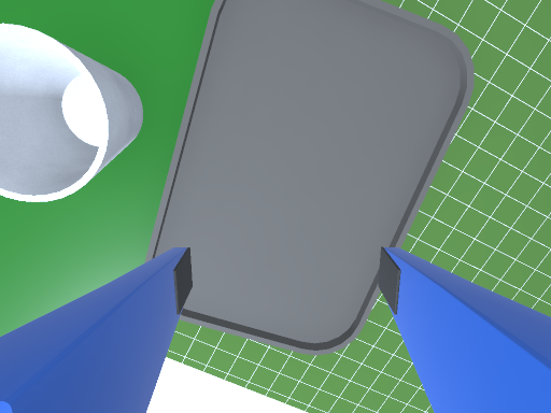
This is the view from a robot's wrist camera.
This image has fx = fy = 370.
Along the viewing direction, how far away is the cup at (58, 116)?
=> 21.8cm.
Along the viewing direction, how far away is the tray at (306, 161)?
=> 23.4cm.
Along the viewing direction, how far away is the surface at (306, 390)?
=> 29.3cm.
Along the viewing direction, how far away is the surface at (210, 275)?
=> 25.6cm.
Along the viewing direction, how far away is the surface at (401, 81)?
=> 22.1cm.
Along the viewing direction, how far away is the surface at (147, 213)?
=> 24.5cm.
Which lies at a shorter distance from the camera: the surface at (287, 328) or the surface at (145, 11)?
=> The surface at (145, 11).
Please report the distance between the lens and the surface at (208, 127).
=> 22.6cm.
